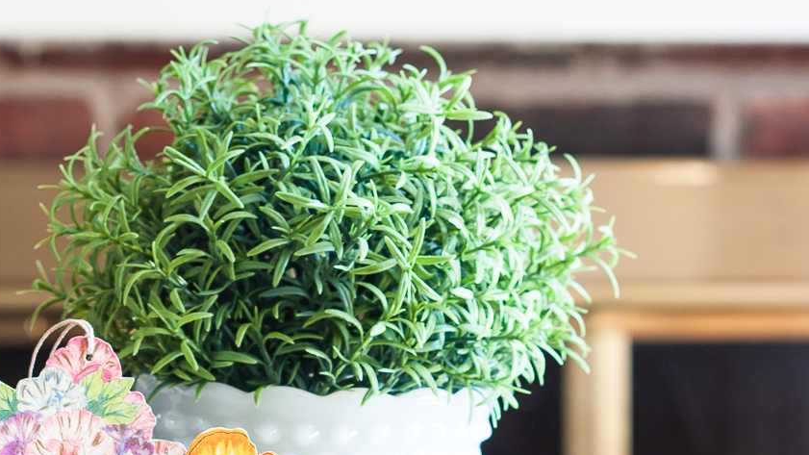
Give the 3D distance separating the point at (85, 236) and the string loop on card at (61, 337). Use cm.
About 7.0 centimetres apart.

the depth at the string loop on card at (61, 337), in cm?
64.1 centimetres or so.

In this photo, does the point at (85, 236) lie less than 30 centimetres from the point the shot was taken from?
nope

